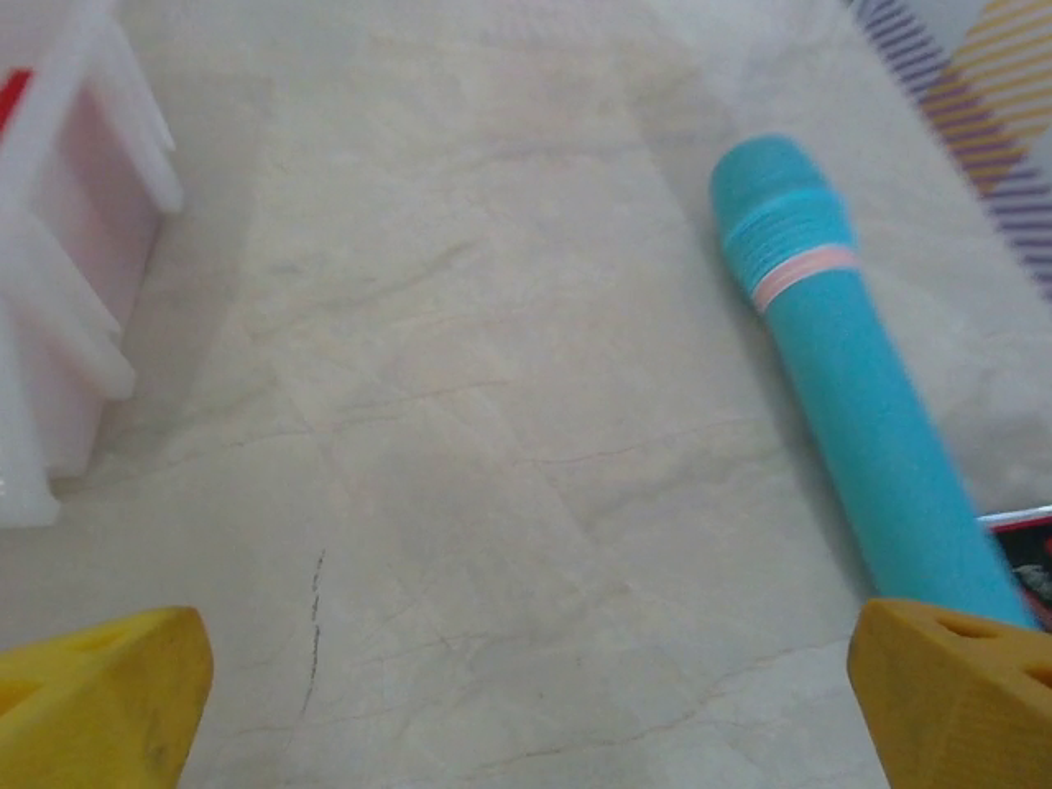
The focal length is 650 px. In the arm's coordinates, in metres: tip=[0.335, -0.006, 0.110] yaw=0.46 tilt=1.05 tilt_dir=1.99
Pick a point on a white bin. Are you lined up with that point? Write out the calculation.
White bin: at (89, 184)
Spot straight below the gripper: (504, 727)
Offset right in the picture ~ -0.138 m
Offset up in the picture ~ 0.151 m
Picture right, in the arm's axes = (cos(yaw), sin(yaw)) = (cos(0.46), sin(0.46)) = (0.896, 0.444)
Picture up, in the arm's axes = (-sin(yaw), cos(yaw)) = (-0.444, 0.896)
Move = offset right * picture right + offset up * picture up = -0.138 * (0.896, 0.444) + 0.151 * (-0.444, 0.896) = (-0.191, 0.074) m
Target = tip + move = (0.335, -0.006) + (-0.191, 0.074) = (0.144, 0.068) m
Length of the move = sqrt((-0.191)**2 + 0.074**2) = 0.205 m
Lined up (within 0.02 m)? 0.205 >= 0.02, so no
